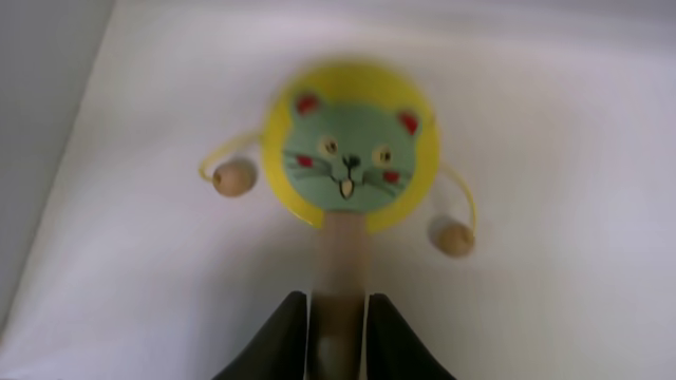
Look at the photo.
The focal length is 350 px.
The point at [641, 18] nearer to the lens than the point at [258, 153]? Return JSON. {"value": false}
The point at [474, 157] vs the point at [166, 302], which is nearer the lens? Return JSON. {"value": "point at [166, 302]"}
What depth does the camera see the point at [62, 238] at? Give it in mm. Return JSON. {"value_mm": 105}
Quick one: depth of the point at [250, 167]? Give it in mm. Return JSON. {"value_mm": 114}
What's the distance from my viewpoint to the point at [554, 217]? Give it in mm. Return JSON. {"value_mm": 120}
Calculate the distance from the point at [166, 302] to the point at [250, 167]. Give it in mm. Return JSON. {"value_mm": 48}
